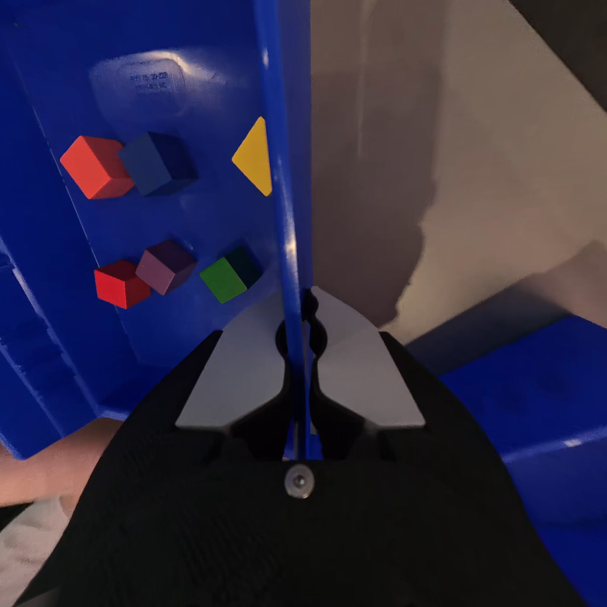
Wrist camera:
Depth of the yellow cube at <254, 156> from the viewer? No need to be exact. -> 0.12 m
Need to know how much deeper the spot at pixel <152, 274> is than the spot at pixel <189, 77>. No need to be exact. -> 0.04 m
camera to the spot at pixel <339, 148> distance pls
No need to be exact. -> 0.19 m
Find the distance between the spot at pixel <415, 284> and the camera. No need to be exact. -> 0.21 m
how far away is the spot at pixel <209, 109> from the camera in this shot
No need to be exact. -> 0.14 m
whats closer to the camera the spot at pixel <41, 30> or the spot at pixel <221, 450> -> The spot at pixel <221, 450>
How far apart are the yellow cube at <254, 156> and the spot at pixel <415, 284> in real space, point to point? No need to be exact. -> 0.15 m
